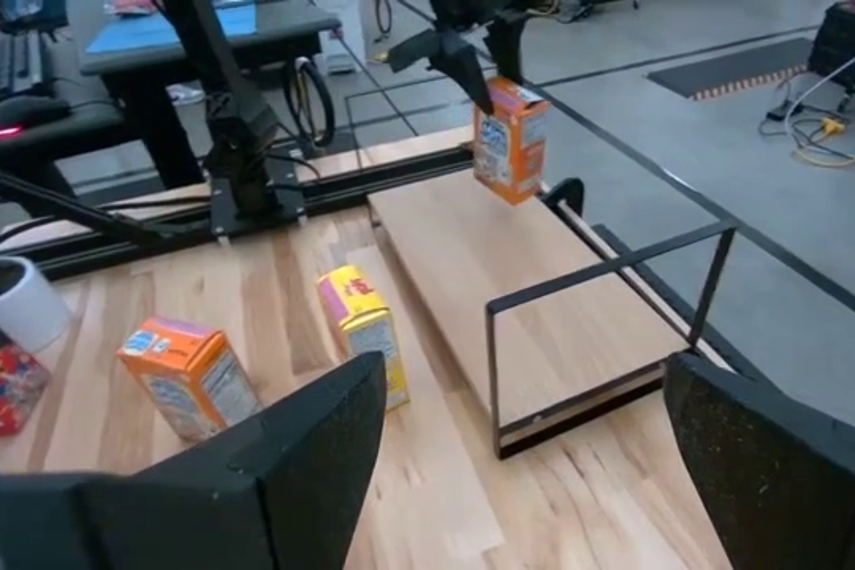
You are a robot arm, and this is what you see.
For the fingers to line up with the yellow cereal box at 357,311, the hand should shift eleven centimetres left.
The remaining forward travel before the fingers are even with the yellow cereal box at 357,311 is twenty-eight centimetres.
